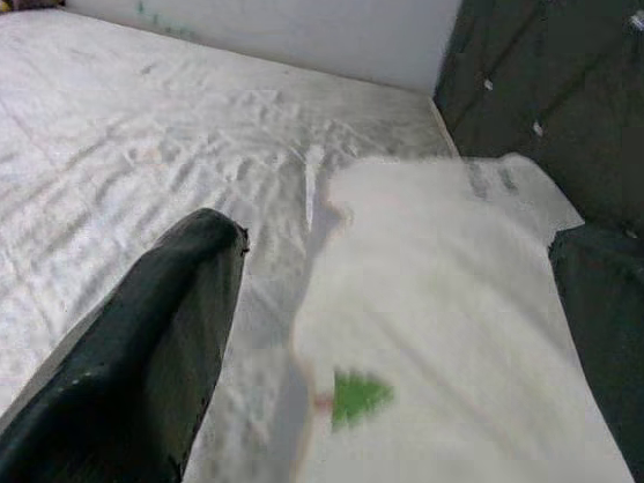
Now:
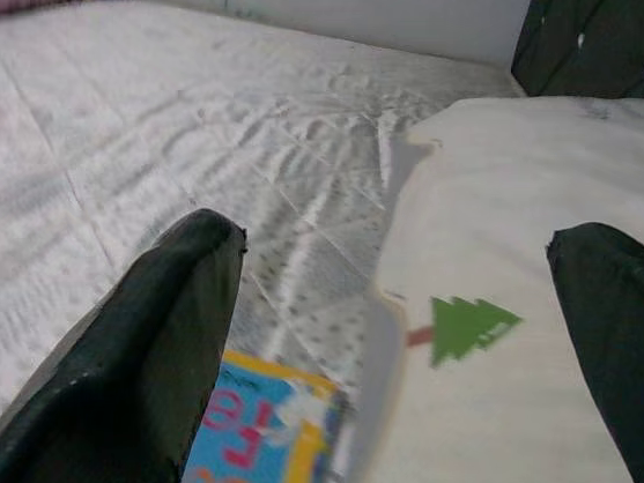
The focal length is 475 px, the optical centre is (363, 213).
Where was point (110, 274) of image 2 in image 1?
[50, 338]
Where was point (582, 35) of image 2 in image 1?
[488, 81]
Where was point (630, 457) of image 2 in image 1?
on the gripper
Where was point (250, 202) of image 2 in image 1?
hidden
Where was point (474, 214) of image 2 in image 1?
[370, 296]
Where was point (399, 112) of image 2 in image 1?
[326, 147]
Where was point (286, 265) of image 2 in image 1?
hidden
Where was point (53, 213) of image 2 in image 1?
out of view
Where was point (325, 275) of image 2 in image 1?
[252, 326]
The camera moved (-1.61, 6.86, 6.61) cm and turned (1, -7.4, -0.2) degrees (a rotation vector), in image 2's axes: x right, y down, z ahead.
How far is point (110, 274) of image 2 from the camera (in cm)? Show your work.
In image 1: (50, 338)
Lens distortion: small
Corrected for the turn = (50, 338) rotated by (-1, 7.4, 0.2) degrees = (130, 337)
Parallax in y = 337 - 274 = 63 px
Pixels from centre = 337 - 213 = 124 px
Depth = (focal length · move down - pixels from centre · move ahead) / parallax = (475 · 6.86 - 124 · 6.61) / 63 = (3258.5 - 819.64) / 63 = 2438.86 / 63 = 38.7 cm
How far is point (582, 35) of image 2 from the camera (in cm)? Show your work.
In image 1: (488, 81)
Lens distortion: small
Corrected for the turn = (488, 81) rotated by (-1, 7.4, 0.2) degrees = (556, 85)
Parallax in y = 85 - 35 = 50 px
Pixels from centre = 85 - 213 = -128 px
Depth = (focal length · move down - pixels from centre · move ahead) / parallax = (475 · 6.86 - (-128) · 6.61) / 50 = (3258.5 - (-846.08)) / 50 = 4104.58 / 50 = 82.1 cm
